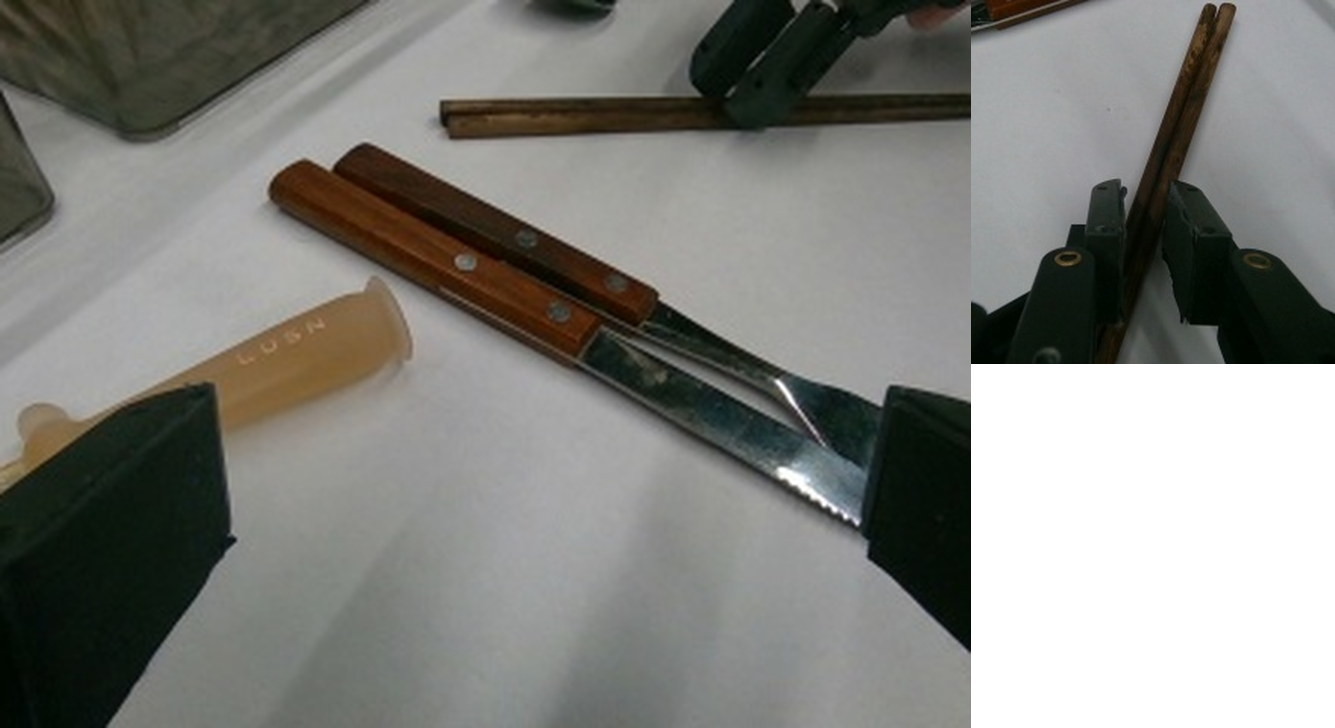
Query: How far is the surface at (1296,103) away from the chopsticks near (1187,99)?
Result: roughly 43 millimetres
Query: Quick one: depth of the chopsticks near (1187,99)?
Result: roughly 130 millimetres
Query: Estimate the camera's range to the surface at (1014,120).
Result: roughly 121 millimetres
